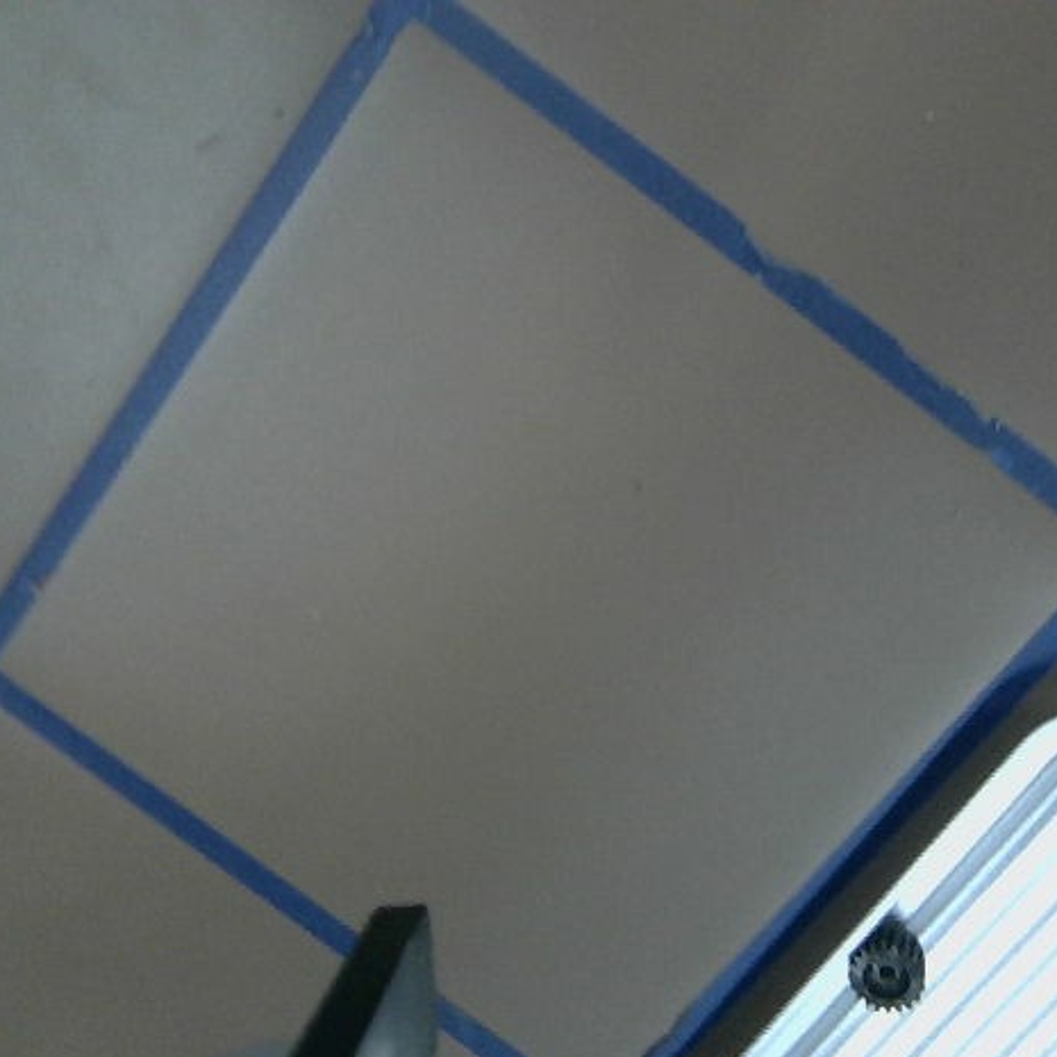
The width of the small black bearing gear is 0.021 meters.
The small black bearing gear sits 0.295 meters from the camera.
